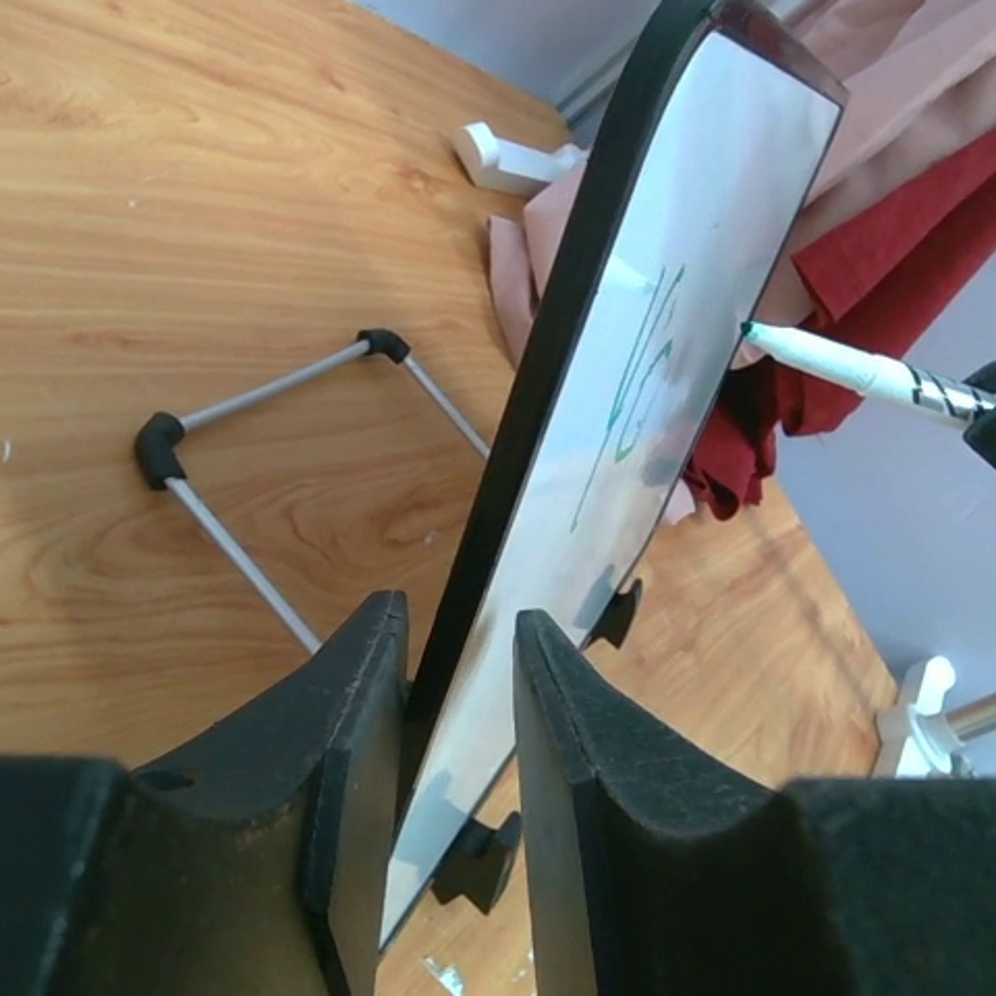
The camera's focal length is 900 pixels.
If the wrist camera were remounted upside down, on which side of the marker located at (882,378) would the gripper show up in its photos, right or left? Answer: right
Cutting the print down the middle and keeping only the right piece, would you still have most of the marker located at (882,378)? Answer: yes
